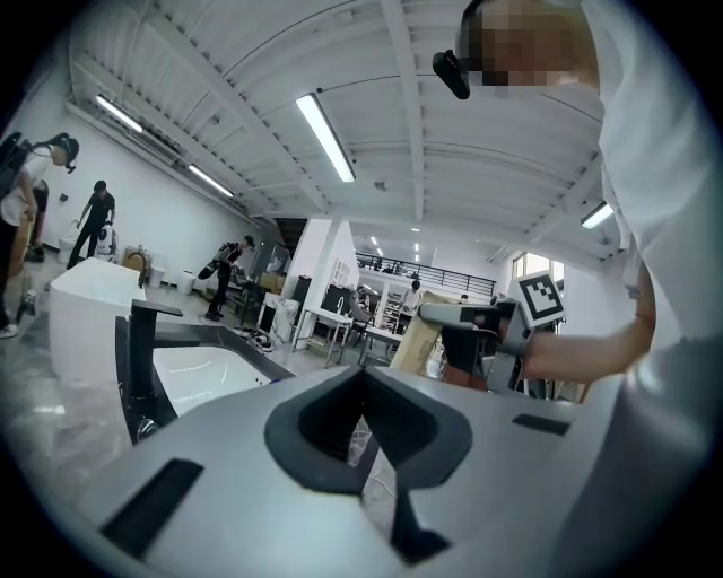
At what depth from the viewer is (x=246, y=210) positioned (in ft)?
13.30

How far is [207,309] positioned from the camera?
2.78 m

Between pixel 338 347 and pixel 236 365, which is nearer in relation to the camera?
pixel 236 365

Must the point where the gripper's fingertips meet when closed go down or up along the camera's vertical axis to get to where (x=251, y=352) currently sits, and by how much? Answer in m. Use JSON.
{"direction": "down", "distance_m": 0.202}

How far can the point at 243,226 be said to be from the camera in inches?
165.31

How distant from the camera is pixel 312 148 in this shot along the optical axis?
6.413 feet

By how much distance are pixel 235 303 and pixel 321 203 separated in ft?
9.43

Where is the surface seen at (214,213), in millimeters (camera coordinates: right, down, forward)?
(-3758, -1831, 3348)

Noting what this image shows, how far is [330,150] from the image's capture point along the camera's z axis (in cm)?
159.1

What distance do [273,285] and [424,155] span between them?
3392 millimetres

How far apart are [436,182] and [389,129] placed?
0.98m

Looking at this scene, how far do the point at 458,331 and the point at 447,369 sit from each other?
7.985 feet

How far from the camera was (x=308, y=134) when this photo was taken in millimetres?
1712

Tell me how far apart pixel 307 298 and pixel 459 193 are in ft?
9.74

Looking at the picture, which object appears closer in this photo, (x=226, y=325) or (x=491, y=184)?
(x=491, y=184)

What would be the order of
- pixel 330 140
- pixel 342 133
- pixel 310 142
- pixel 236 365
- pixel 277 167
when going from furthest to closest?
1. pixel 277 167
2. pixel 310 142
3. pixel 342 133
4. pixel 330 140
5. pixel 236 365

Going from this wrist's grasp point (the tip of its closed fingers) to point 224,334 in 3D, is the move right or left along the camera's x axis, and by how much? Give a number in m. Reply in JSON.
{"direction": "left", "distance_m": 0.579}

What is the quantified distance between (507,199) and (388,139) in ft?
5.85

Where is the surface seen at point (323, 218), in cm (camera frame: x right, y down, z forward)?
(-83.2, -147.4, 353.9)

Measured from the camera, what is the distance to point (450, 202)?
2351mm

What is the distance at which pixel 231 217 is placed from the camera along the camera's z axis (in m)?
3.79

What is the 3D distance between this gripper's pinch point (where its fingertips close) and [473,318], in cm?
15.8

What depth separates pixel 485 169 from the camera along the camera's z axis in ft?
4.99

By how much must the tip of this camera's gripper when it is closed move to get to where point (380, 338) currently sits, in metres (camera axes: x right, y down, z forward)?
(0.239, 0.653, 2.107)

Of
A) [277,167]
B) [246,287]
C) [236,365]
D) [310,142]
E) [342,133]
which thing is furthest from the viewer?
[246,287]

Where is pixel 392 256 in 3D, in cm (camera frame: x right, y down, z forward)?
(98.6, -92.2, 534.4)

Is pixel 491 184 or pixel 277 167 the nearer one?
pixel 491 184
